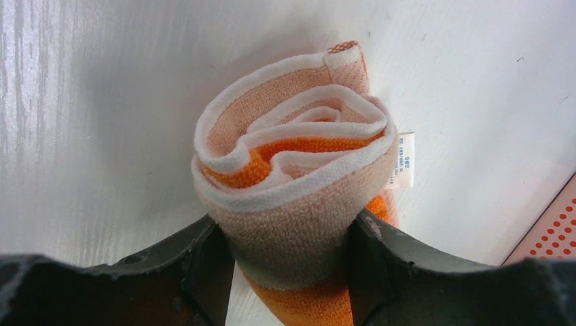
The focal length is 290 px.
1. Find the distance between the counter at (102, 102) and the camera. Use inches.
Maybe 4.4 inches.
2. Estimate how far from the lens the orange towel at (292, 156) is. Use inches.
Around 4.1 inches.
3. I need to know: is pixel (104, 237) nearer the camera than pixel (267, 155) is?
No
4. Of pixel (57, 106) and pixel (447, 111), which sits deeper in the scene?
Pixel (447, 111) is more distant.
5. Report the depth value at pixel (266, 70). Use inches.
It's 4.8 inches away.
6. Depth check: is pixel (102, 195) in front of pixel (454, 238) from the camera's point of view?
Yes
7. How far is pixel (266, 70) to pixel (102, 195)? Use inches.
Roughly 3.6 inches in a straight line.
